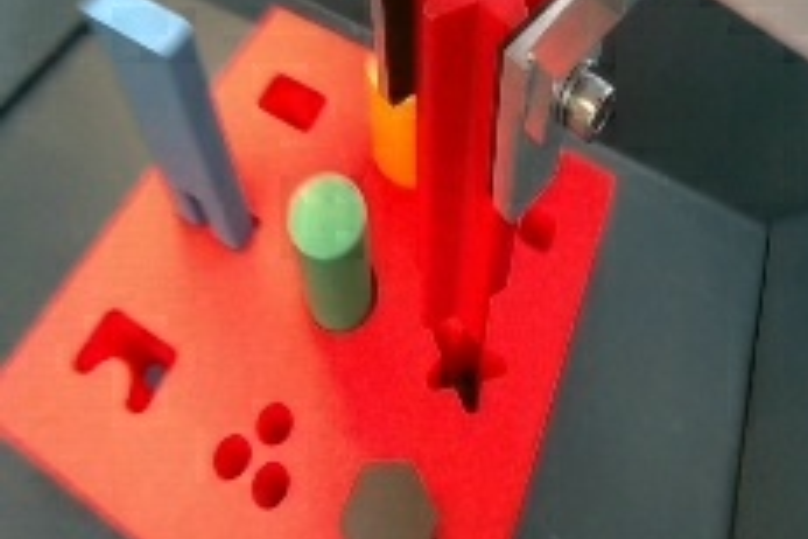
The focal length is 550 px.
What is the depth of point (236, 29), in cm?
41.7
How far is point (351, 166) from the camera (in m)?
0.306
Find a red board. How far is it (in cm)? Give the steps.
Position in the image: (236, 334)
Opposite edges: (98, 241), (534, 465)
Size in the image = √((534 − 98)² + (465 − 241)²) = 490 px
Real size ≈ 23.2 cm
Distance from the camera = focal length × real size / size in the image = 550 × 23.2 / 490 = 26.0 cm
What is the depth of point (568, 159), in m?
0.315
